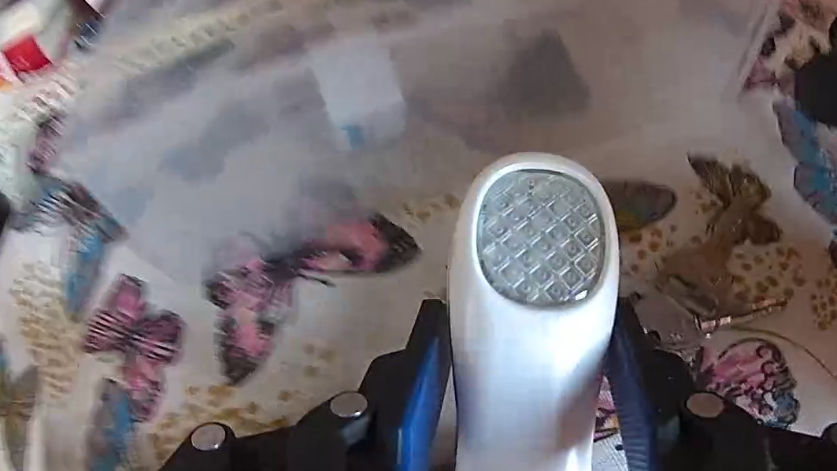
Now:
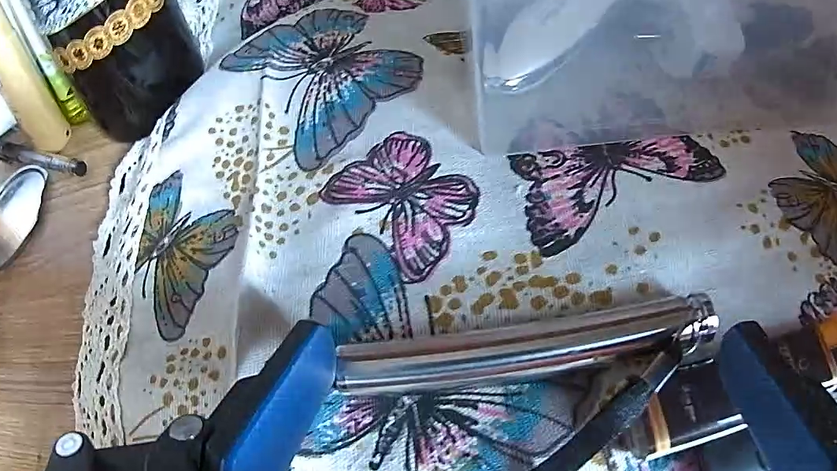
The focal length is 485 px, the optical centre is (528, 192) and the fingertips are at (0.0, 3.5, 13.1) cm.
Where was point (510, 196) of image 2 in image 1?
[205, 326]
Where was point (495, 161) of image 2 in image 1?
[193, 291]
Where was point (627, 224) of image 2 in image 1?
[303, 342]
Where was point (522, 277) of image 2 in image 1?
[215, 409]
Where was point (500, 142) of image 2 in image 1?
[193, 270]
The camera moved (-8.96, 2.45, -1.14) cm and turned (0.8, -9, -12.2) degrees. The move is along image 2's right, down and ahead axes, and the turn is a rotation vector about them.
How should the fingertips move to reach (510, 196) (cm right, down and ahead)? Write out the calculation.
In image 1: (205, 326)
Lens distortion: too large to triangulate
Depth by eye ≈ 16.0 cm
Right of the camera = (x - centre x) * depth / focal length = (510 - 528) * 16.0 / 485 = -0.6 cm
Down from the camera = (y - centre y) * depth / focal length = (196 - 192) * 16.0 / 485 = 0.1 cm
Offset = (right, down, depth) - fingertips = (-0.6, 0.1, 16.0) - (0.0, 3.5, 13.1) = (-0.6, -3.4, 2.9) cm
Would closing now pinch that exact spot? no
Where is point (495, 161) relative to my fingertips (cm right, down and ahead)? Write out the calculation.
In image 1: (193, 291)
Lens distortion: too large to triangulate
Depth by eye ≈ 16.8 cm
Right of the camera = (x - centre x) * depth / focal length = (495 - 528) * 16.8 / 485 = -1.1 cm
Down from the camera = (y - centre y) * depth / focal length = (161 - 192) * 16.8 / 485 = -1.1 cm
Offset = (right, down, depth) - fingertips = (-1.1, -1.1, 16.8) - (0.0, 3.5, 13.1) = (-1.1, -4.6, 3.7) cm
Would closing now pinch that exact spot? no
